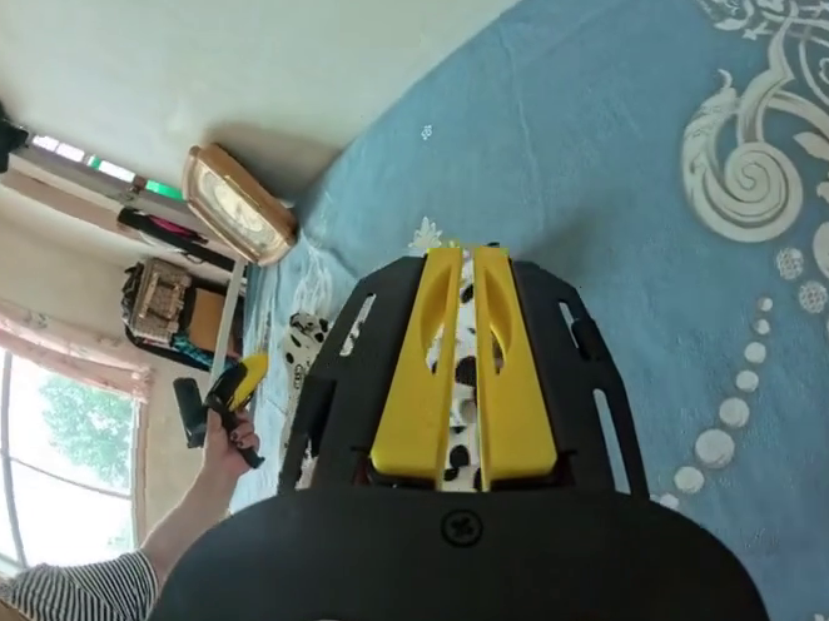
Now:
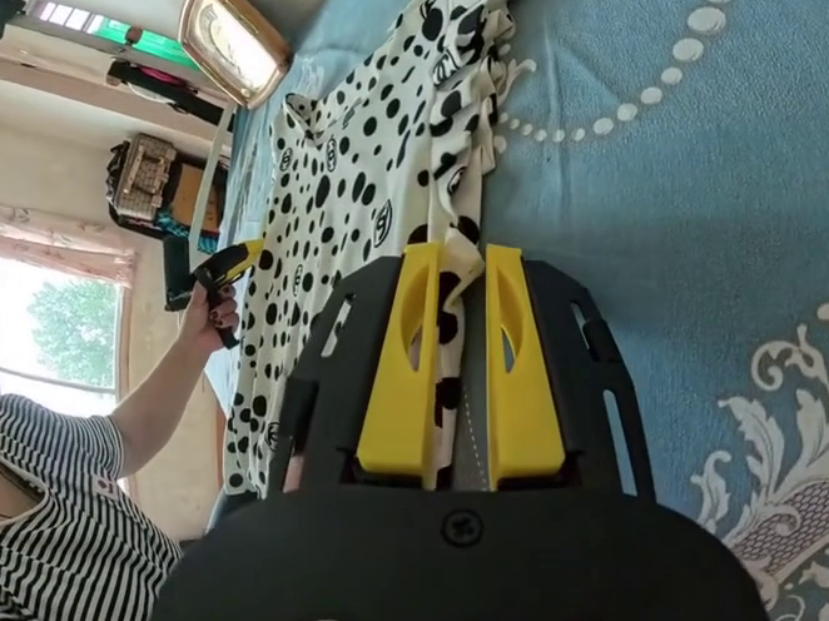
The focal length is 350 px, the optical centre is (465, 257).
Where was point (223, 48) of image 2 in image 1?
[229, 209]
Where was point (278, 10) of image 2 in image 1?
[280, 179]
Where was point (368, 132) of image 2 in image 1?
hidden
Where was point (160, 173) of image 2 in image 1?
[176, 299]
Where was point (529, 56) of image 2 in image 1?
hidden
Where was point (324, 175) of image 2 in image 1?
hidden
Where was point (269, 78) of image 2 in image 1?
[278, 244]
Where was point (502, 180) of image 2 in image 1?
hidden
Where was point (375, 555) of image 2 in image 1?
on the gripper
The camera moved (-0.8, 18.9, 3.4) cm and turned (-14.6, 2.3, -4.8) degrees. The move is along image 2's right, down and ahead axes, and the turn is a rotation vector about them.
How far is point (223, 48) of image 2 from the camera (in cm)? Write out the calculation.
Same point in image 1: (229, 209)
Lens distortion: too large to triangulate
Depth ~ 77.2 cm
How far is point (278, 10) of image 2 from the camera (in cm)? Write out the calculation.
Same point in image 1: (280, 179)
Lens distortion: too large to triangulate
Depth ~ 71.5 cm
